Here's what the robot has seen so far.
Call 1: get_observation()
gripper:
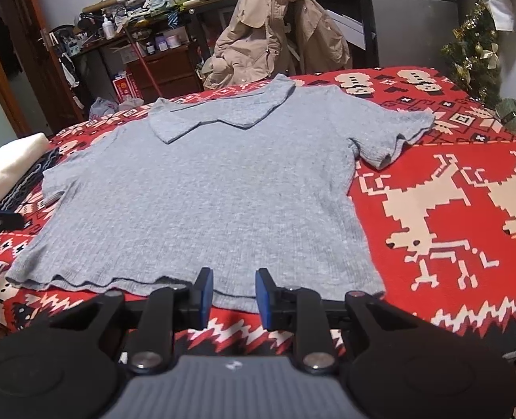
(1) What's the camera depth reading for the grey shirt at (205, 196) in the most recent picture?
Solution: roughly 300 millimeters
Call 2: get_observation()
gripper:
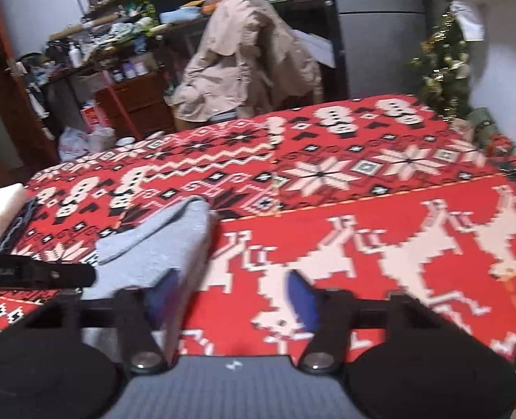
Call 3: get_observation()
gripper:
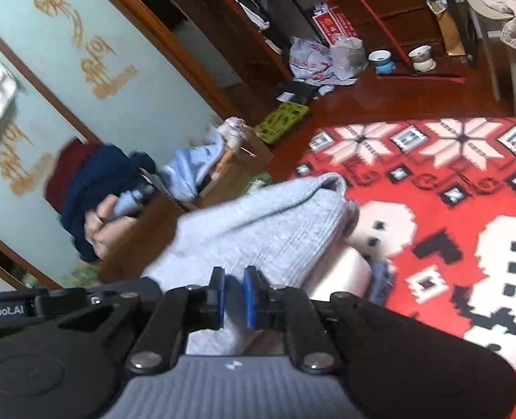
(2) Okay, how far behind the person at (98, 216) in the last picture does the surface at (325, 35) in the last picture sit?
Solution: roughly 300 millimeters
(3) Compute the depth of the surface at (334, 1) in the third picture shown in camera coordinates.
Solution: roughly 1342 millimeters
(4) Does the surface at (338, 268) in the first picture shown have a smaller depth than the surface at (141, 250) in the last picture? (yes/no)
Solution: yes
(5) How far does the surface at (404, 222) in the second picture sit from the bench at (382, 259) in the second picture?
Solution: roughly 57 millimeters
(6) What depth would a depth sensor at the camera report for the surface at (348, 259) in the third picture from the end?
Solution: roughly 202 millimeters
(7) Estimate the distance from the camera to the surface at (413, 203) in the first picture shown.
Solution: roughly 233 millimeters
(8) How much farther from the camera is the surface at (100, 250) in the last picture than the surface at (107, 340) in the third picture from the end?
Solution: 1285 millimeters
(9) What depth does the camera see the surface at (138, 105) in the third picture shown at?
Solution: roughly 1778 millimeters
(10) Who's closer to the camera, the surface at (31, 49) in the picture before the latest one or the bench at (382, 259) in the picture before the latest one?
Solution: the bench at (382, 259) in the picture before the latest one
